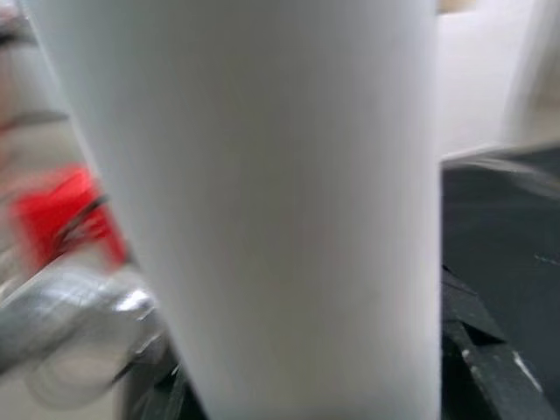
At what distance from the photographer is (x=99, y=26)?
0.134 feet

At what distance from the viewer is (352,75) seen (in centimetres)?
4.5

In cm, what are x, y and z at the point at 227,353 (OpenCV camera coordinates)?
(-0.9, 2.5, 6.1)

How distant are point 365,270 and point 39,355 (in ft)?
1.00

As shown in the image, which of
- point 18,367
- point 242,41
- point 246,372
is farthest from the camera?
point 18,367

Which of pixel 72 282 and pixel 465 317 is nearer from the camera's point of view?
pixel 465 317

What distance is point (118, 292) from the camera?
12.20 inches

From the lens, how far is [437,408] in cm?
7.0

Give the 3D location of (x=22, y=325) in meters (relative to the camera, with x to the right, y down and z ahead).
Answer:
(-0.202, 0.094, 0.277)

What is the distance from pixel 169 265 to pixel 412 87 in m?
0.04

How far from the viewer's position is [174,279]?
2.20 inches

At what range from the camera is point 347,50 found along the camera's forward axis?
0.04 metres

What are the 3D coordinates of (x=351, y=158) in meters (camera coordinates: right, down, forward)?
(0.010, -0.006, 0.049)

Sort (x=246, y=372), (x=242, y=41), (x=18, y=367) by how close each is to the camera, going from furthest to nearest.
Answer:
(x=18, y=367)
(x=246, y=372)
(x=242, y=41)

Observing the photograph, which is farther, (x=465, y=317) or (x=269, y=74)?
(x=465, y=317)

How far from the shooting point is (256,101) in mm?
44

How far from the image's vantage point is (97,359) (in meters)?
0.27

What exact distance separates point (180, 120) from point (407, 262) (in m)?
0.04

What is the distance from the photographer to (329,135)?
47 mm

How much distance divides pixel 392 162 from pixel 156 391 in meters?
0.06

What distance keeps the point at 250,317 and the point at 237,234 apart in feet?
0.05

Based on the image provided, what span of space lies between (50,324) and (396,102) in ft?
1.07

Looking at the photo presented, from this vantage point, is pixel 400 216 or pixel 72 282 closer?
pixel 400 216
